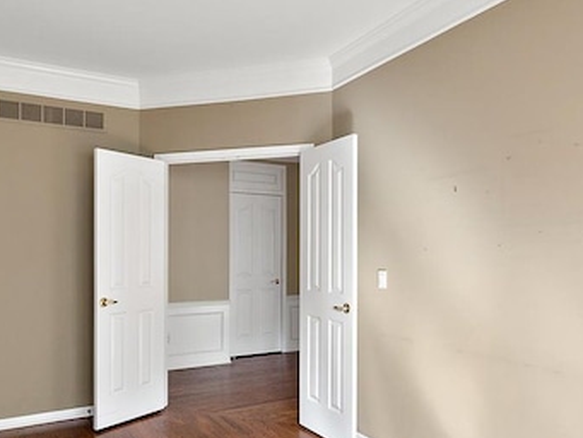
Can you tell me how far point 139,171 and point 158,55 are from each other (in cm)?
90

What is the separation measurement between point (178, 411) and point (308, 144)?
2.44 m

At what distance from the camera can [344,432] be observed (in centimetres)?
332

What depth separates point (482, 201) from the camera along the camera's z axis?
8.68 ft

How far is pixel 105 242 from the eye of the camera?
371 centimetres

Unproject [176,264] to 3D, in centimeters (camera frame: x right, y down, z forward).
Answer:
(-130, 52, 554)

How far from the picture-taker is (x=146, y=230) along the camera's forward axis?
4.03 m

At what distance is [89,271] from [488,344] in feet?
9.90

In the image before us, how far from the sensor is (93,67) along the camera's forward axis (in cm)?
390

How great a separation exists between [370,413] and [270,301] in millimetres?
3069

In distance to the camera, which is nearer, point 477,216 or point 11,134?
point 477,216

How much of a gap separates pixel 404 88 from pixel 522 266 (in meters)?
1.35

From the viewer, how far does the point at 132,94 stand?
4260 millimetres

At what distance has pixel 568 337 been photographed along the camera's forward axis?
2219 mm

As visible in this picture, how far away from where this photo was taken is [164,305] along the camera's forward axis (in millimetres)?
4185

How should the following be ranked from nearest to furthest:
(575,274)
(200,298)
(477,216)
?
(575,274)
(477,216)
(200,298)

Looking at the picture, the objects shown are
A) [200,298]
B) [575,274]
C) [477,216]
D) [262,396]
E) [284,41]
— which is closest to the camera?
[575,274]

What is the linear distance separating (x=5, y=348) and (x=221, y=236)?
266cm

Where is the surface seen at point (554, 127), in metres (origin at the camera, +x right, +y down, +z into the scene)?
(1.16, -0.40, 2.33)

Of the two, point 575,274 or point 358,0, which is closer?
point 575,274

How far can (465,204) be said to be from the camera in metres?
2.74

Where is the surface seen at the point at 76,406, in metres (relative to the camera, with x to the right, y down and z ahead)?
(-1.75, 1.52, 3.87)
